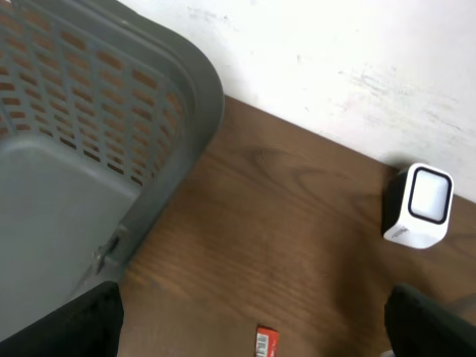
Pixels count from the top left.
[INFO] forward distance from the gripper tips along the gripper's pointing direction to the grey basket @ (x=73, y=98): 31 cm.
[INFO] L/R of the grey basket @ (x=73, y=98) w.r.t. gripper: Left.
